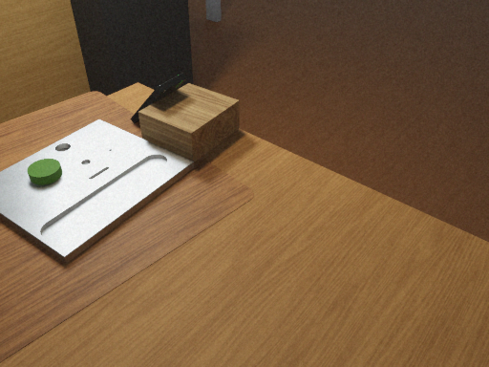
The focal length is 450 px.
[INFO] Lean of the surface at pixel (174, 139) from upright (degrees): 0°
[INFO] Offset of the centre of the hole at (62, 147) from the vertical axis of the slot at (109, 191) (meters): 0.135m
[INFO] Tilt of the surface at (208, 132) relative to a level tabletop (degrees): 90°
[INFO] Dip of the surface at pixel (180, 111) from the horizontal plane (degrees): 0°
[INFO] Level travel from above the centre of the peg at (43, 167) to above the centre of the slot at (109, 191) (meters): 0.098m
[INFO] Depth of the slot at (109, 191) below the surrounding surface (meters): 0.006m
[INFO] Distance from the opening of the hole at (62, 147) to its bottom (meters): 0.009m
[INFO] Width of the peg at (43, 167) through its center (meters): 0.041m
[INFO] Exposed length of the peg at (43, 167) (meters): 0.013m
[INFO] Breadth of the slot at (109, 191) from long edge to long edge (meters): 0.035m
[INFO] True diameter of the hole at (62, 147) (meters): 0.021m
